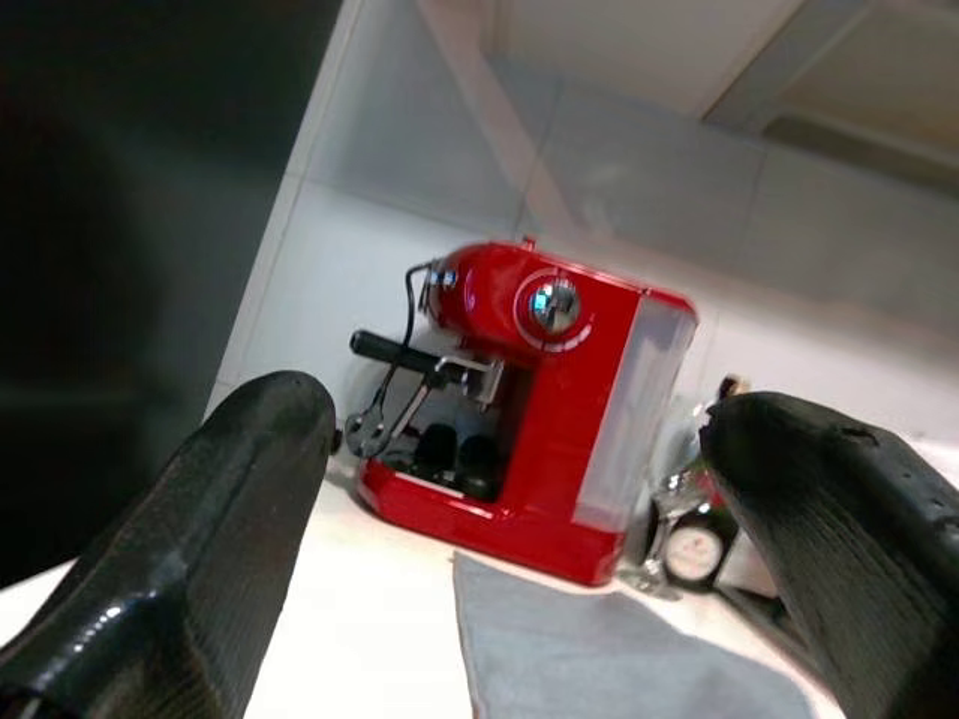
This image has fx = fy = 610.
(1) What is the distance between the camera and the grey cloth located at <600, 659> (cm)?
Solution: 34.6 cm
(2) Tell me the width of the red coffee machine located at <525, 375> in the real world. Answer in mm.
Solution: 320 mm
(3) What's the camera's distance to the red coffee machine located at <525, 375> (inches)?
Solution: 22.8 in
